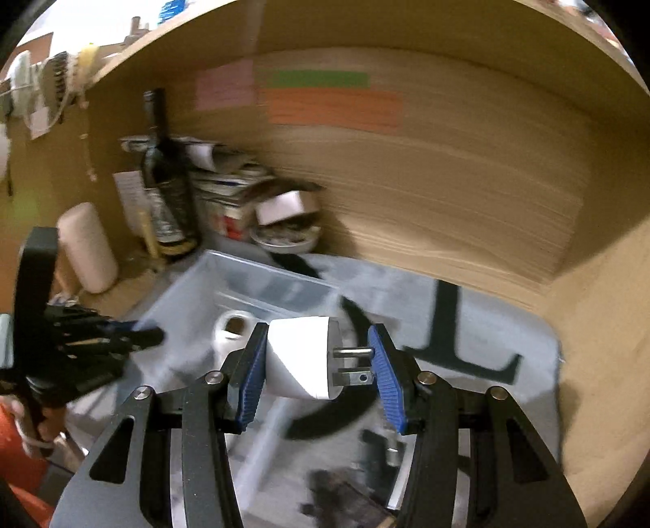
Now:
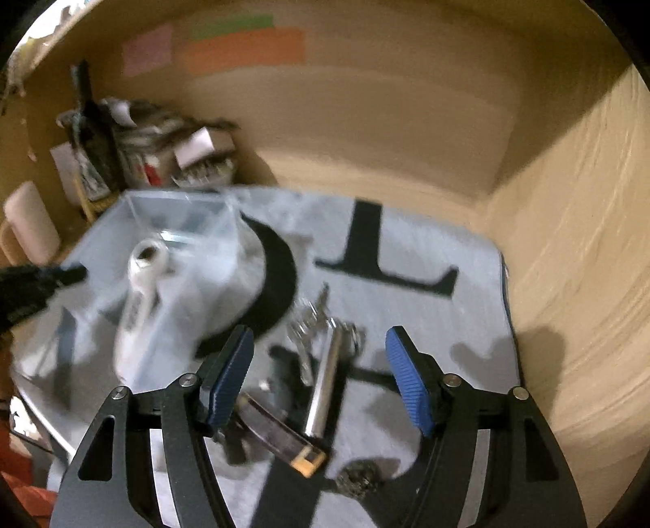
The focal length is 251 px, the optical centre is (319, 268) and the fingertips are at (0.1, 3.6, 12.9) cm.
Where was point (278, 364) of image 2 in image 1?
[368, 447]
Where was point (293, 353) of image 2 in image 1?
[381, 437]
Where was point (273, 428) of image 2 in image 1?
[363, 504]
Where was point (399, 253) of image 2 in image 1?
[474, 340]
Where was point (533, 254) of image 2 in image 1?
[587, 344]
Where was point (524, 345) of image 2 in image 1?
[566, 425]
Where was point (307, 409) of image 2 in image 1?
[392, 486]
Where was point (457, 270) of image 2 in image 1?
[520, 357]
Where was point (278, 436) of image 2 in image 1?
[367, 511]
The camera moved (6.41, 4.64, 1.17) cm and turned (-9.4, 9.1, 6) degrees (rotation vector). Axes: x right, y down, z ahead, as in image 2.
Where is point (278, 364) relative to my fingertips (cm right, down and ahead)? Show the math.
In image 1: (368, 447)
Lens distortion: too large to triangulate
Depth ~ 20.6 cm
Right of the camera ~ -3.5 cm
Down from the camera ~ 8.3 cm
From the fingertips = (right, down, depth) - fingertips = (-3.5, 8.3, 20.6) - (0.1, 3.6, 12.9) = (-3.6, 4.7, 7.7) cm
Between the fingers? no
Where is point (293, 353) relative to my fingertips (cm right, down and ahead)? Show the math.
In image 1: (381, 437)
Lens distortion: too large to triangulate
Depth ~ 21.4 cm
Right of the camera ~ -2.3 cm
Down from the camera ~ 7.5 cm
From the fingertips = (right, down, depth) - fingertips = (-2.3, 7.5, 21.4) - (0.1, 3.6, 12.9) = (-2.4, 3.9, 8.5) cm
Between the fingers? no
